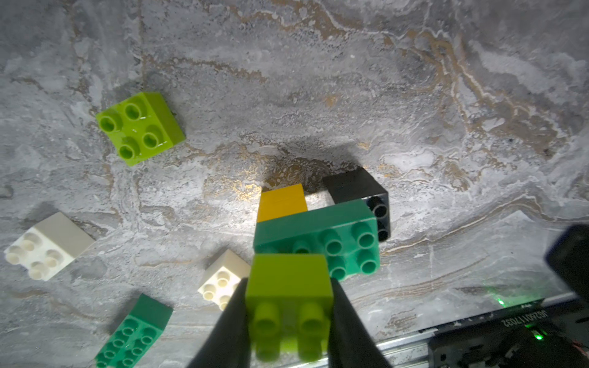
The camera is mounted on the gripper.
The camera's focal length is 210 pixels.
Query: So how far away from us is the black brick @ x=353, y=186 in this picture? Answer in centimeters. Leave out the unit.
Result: 13.5
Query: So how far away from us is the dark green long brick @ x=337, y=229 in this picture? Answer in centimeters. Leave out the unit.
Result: 9.6
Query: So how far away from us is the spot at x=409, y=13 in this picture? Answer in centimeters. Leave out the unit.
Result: 12.0
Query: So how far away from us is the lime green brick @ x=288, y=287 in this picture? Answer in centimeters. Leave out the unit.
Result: 7.1
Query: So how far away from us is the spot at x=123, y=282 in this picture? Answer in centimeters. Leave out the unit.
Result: 18.0
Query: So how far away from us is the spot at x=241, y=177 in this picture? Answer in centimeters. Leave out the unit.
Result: 15.1
